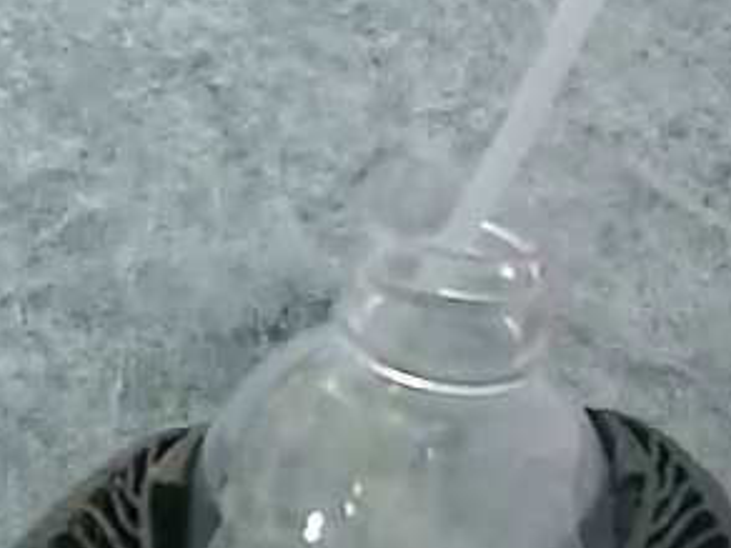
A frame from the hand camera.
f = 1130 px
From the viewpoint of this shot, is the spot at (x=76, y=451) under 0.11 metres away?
Nope
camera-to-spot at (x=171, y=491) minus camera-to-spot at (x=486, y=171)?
-0.137 metres
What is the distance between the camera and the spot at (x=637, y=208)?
0.267 metres
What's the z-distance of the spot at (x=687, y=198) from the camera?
0.271 metres
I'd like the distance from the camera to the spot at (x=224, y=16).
0.277 metres
